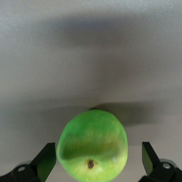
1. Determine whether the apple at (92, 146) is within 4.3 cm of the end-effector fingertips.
Yes.
